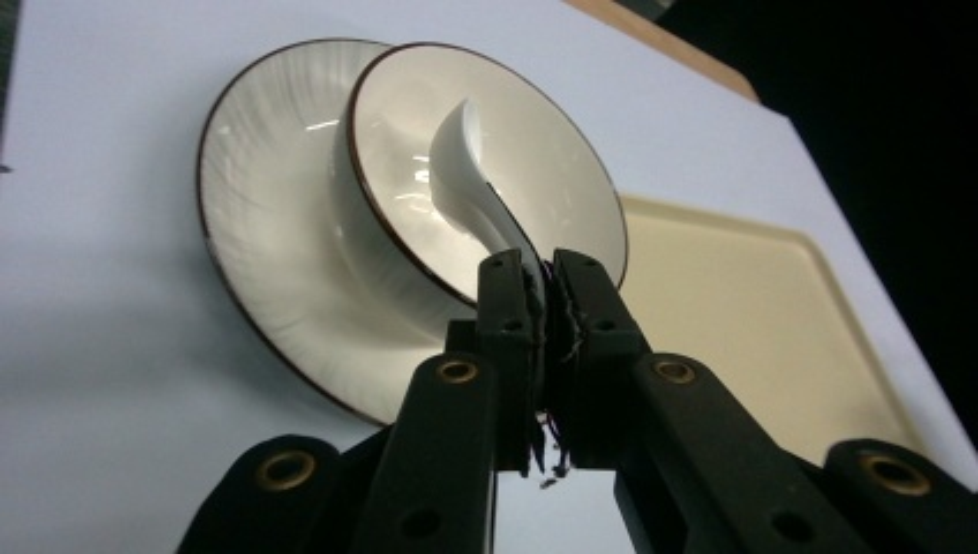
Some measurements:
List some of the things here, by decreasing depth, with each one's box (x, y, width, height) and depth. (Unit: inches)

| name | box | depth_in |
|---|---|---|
| beige tray | [623, 196, 304, 268] | 15.9 |
| white plate | [198, 39, 245, 383] | 7.5 |
| white bowl | [332, 44, 295, 293] | 5.3 |

